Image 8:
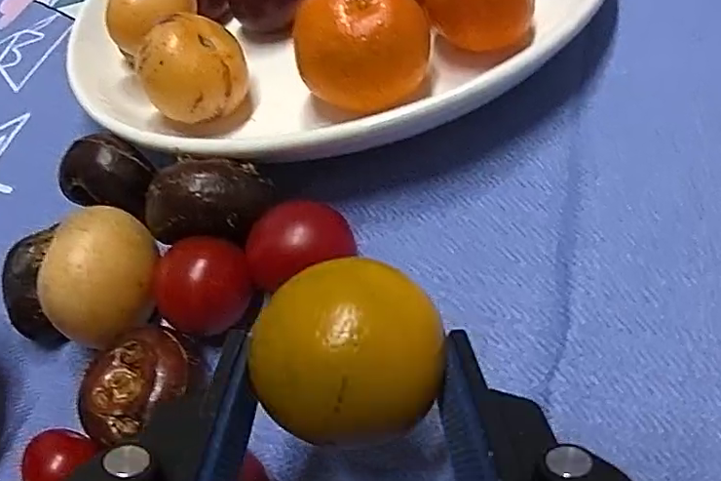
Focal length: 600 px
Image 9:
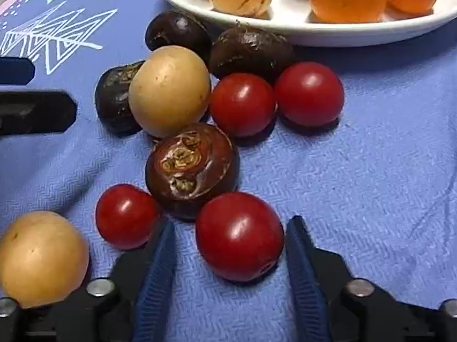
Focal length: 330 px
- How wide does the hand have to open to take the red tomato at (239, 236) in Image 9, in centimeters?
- 3.0 centimeters
